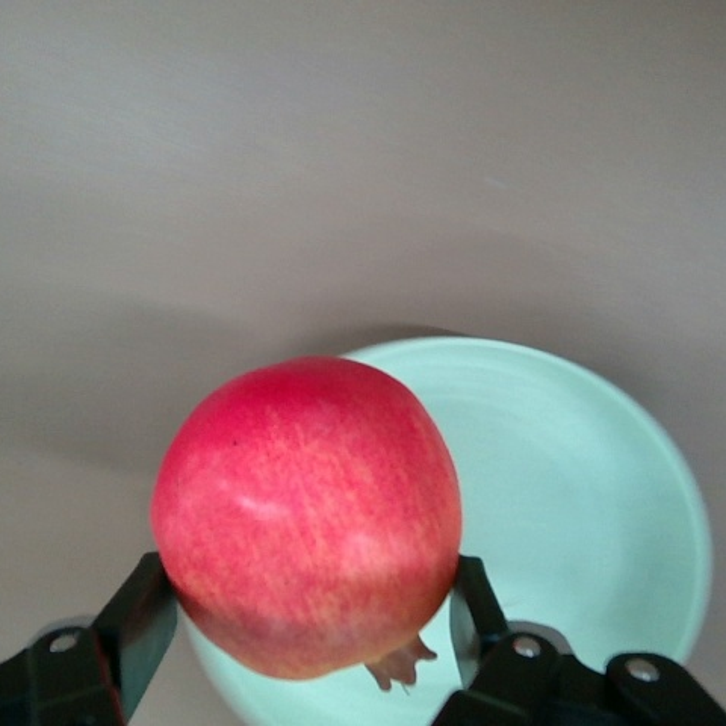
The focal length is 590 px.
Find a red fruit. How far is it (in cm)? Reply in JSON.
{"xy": [307, 498], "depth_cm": 11.6}
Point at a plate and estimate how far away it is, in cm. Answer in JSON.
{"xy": [586, 525], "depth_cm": 27.7}
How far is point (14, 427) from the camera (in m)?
0.282
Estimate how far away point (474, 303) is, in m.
0.263
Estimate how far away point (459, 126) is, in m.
0.249
